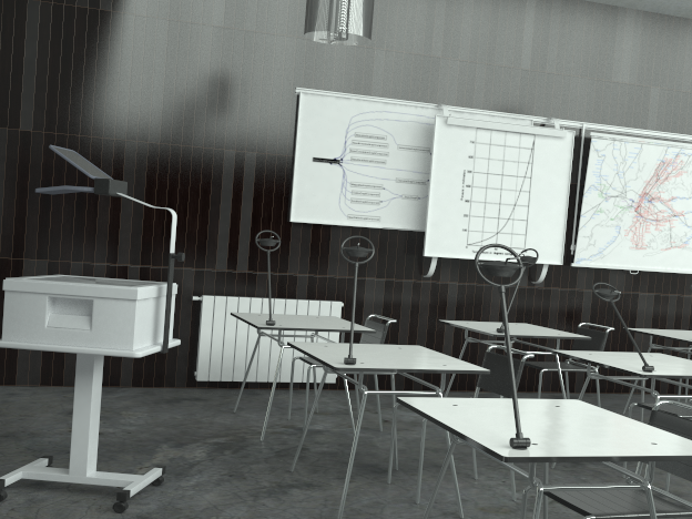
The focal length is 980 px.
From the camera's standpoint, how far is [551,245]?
25.5 ft

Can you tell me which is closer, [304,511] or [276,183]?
[304,511]

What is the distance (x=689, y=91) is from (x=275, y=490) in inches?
221

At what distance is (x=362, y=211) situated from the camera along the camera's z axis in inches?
296

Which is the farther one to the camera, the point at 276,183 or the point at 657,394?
the point at 276,183

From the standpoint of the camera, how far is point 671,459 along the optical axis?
2.61 m

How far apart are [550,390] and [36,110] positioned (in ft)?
14.8

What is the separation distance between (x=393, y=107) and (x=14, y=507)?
446 centimetres

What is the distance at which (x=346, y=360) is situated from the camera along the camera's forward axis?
411 centimetres

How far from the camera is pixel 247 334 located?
24.0 ft

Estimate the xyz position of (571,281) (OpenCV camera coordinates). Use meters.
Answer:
(1.88, 0.18, 8.09)

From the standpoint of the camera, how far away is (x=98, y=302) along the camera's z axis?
4021 mm

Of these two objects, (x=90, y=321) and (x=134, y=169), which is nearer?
(x=90, y=321)

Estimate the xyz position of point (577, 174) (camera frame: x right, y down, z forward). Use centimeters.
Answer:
(192, -70, 806)

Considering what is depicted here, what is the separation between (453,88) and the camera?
7736 millimetres

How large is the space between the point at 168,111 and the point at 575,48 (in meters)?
3.34

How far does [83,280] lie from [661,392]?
5744mm

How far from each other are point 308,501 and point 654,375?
1.67 metres

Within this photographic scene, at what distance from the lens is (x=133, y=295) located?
400 cm

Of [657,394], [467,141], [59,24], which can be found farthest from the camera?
[467,141]

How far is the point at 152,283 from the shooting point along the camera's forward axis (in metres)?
4.39

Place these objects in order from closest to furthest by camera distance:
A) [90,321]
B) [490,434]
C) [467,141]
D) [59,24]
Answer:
1. [490,434]
2. [90,321]
3. [59,24]
4. [467,141]

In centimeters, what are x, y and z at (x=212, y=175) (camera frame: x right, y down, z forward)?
(-96, -61, 724)
